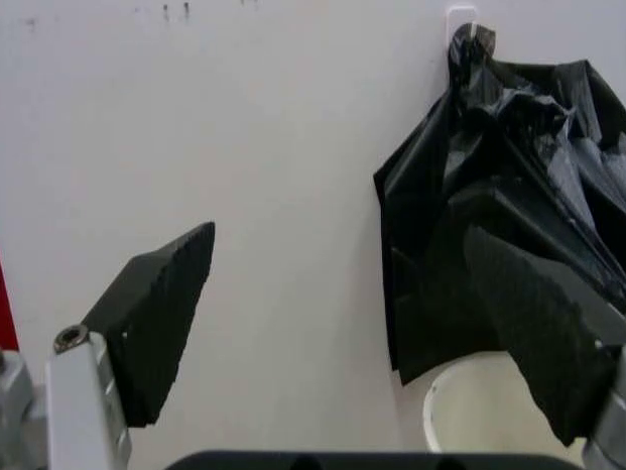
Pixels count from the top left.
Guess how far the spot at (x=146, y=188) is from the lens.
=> It's about 518 mm away.
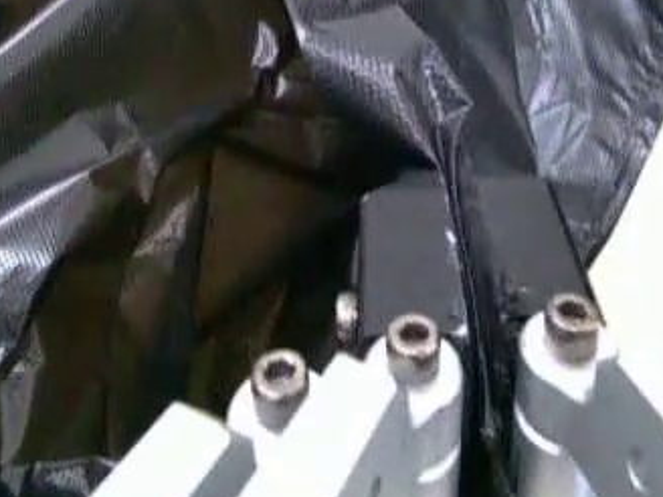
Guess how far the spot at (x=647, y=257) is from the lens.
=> It's about 460 mm away.
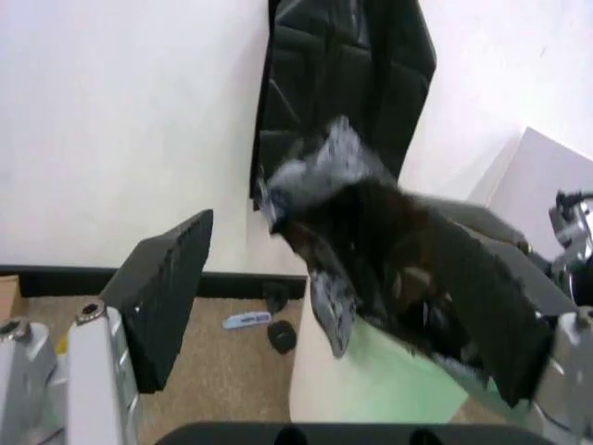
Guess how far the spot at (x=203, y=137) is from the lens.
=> It's about 521 mm away.
